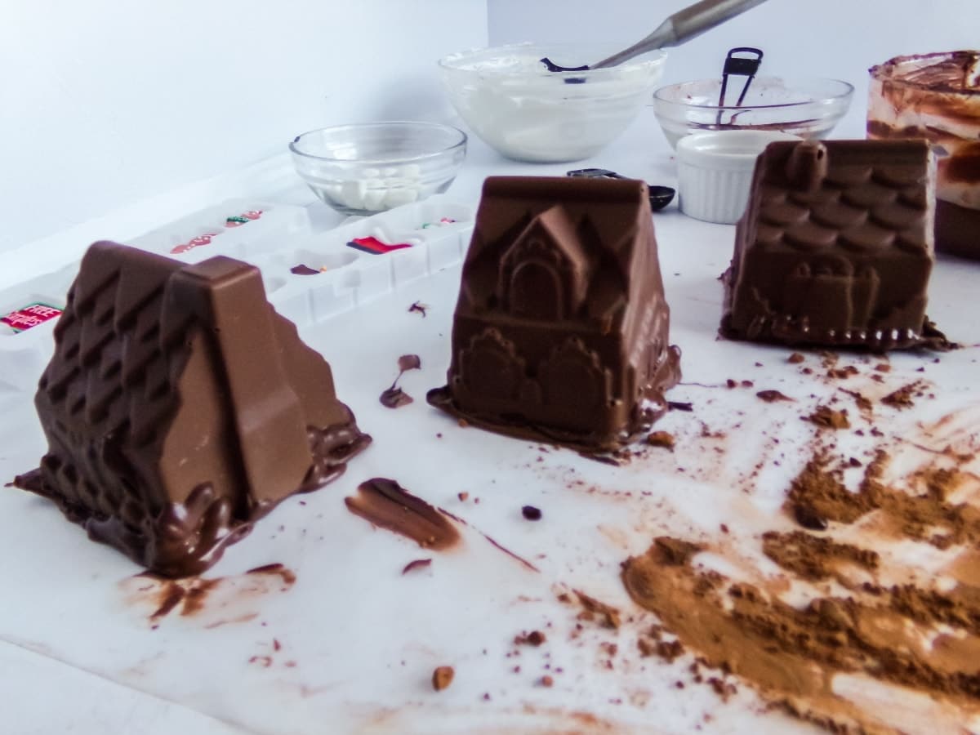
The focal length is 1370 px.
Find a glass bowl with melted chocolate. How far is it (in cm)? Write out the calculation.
Pixel: (755, 106)
Edges: (653, 109), (849, 104)
Size in the image = √((849 - 653)² + (109 - 104)²) = 196 px
Real size ≈ 13.3 cm
Depth = focal length × real size / size in the image = 1370 × 13.3 / 196 = 93.0 cm
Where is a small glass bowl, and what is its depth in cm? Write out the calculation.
Pixel: (547, 98)
Edges: (449, 96), (648, 98)
Size in the image = √((648 - 449)² + (98 - 96)²) = 199 px
Real size ≈ 13.4 cm
Depth = focal length × real size / size in the image = 1370 × 13.4 / 199 = 92.3 cm
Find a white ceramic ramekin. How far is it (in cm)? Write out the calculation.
Pixel: (719, 171)
Edges: (684, 212), (755, 131)
Size in the image = √((755 - 684)² + (212 - 131)²) = 108 px
Real size ≈ 6.7 cm
Depth = focal length × real size / size in the image = 1370 × 6.7 / 108 = 85.0 cm
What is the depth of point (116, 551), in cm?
59.4
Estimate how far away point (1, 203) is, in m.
0.738
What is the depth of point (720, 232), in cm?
83.8
